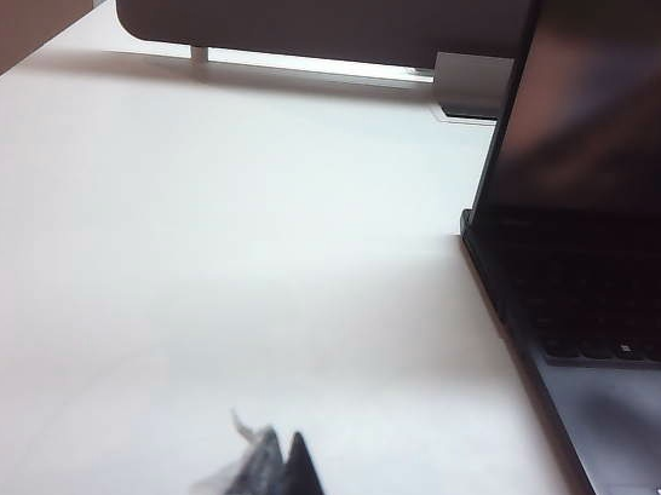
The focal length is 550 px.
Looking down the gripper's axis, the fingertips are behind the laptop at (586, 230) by 29.7 centimeters.
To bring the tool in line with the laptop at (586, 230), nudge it right.
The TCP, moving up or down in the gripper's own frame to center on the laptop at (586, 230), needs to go 11.8 centimeters down.
